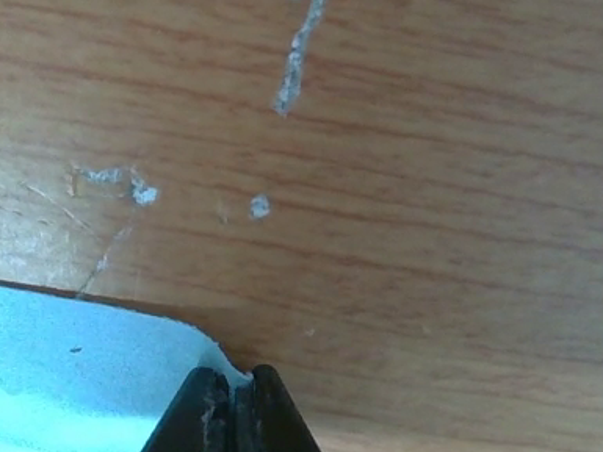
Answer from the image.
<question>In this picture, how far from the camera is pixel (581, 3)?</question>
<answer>80mm</answer>
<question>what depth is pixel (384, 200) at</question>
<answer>88mm</answer>
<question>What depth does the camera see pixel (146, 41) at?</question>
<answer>77mm</answer>
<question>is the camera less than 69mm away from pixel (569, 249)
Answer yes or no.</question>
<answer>no</answer>
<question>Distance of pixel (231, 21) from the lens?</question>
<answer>77mm</answer>
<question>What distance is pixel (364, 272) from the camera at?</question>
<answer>92mm</answer>
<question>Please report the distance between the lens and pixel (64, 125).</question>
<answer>81mm</answer>
